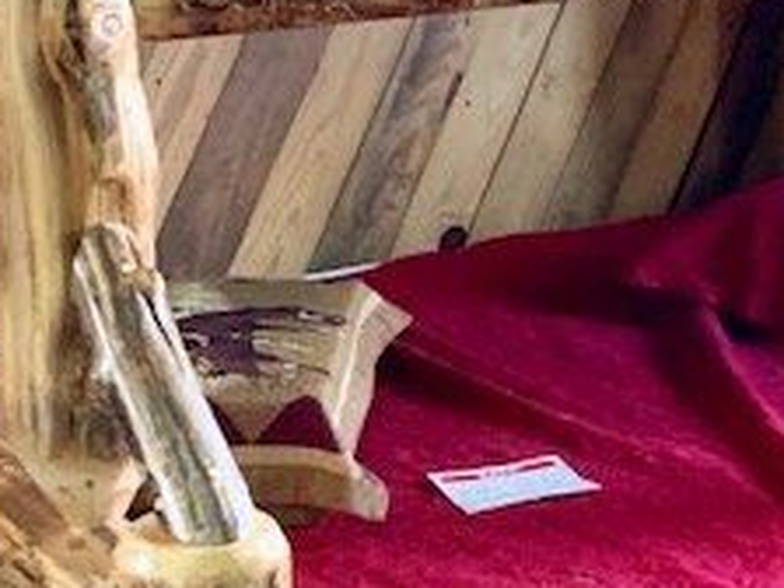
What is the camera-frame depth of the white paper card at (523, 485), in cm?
210.7
